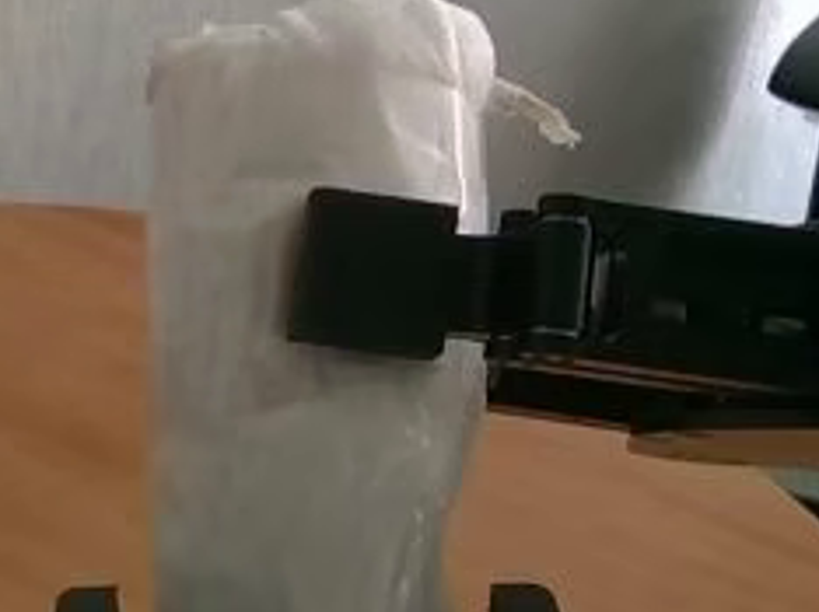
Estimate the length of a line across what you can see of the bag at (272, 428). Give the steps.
Actual span ≈ 3.8 cm
Opposite edges: (152, 428), (477, 428)
Span in pixels = 477 − 152 = 325 px
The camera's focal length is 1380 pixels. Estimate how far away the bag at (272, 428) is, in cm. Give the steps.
Depth = focal length × actual span ÷ span in pixels = 1380 × 3.8 ÷ 325 = 16.1 cm
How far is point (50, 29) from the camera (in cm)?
64.3
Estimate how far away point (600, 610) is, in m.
0.39
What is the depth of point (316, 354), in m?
0.16
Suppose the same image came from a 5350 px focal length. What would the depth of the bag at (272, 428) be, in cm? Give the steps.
Depth = focal length × actual span ÷ span in pixels = 5350 × 3.8 ÷ 325 = 62.6 cm
